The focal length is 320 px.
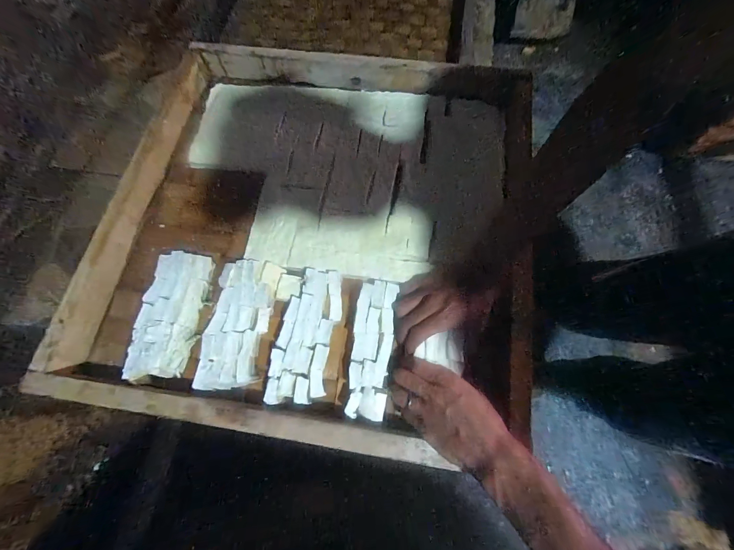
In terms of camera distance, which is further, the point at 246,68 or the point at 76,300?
the point at 246,68

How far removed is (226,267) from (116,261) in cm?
16.9

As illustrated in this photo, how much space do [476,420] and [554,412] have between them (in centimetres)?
86.9

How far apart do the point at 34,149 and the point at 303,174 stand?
2.013ft

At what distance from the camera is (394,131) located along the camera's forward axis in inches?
21.22

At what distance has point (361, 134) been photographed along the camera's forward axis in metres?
0.534

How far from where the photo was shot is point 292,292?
0.449 metres

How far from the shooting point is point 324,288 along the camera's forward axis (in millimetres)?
433

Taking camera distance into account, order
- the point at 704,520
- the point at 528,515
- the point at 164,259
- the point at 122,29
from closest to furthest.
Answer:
1. the point at 528,515
2. the point at 164,259
3. the point at 122,29
4. the point at 704,520

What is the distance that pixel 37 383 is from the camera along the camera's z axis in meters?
0.387

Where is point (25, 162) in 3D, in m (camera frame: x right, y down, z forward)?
(-0.682, -0.226, 0.635)

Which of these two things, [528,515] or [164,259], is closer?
[528,515]

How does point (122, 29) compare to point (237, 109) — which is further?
point (122, 29)

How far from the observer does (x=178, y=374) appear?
427 mm

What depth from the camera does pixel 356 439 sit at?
1.178 feet

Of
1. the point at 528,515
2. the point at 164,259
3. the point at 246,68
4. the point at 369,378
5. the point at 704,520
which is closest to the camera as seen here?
the point at 528,515

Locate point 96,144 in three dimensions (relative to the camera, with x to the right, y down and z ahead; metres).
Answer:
(-0.601, -0.289, 0.704)

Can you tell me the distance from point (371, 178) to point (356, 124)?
0.111 meters

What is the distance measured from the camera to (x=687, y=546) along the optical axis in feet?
2.809

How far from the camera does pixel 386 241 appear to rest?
46.6 centimetres

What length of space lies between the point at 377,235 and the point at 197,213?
302 millimetres

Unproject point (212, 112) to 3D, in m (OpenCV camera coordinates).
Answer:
(-0.270, -0.285, 0.556)

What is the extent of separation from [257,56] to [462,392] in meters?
0.643
